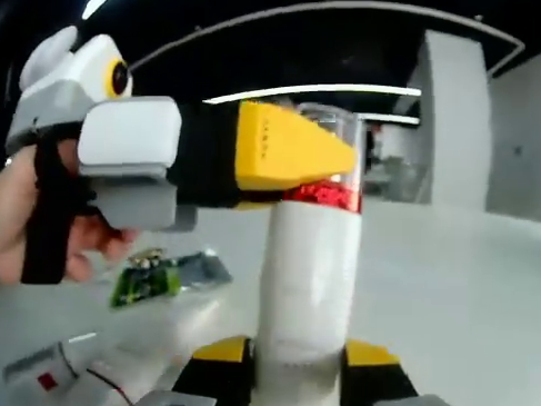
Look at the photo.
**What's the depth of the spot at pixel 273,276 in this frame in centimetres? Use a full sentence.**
The picture puts the spot at pixel 273,276 at a depth of 8.5 cm.

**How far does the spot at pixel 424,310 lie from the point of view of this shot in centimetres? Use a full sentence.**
The z-distance from the camera to the spot at pixel 424,310 is 18.2 cm.

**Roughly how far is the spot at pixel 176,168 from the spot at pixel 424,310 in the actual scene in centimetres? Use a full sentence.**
The spot at pixel 176,168 and the spot at pixel 424,310 sit about 24.5 cm from each other.

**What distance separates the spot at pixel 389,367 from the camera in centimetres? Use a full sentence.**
Relative to the camera, the spot at pixel 389,367 sits at a depth of 6.4 cm.

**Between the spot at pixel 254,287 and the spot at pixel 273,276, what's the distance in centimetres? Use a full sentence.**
The real-world distance between the spot at pixel 254,287 and the spot at pixel 273,276 is approximately 18.7 cm.

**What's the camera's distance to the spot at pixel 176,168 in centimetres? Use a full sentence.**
The distance from the camera to the spot at pixel 176,168 is 7.1 cm.

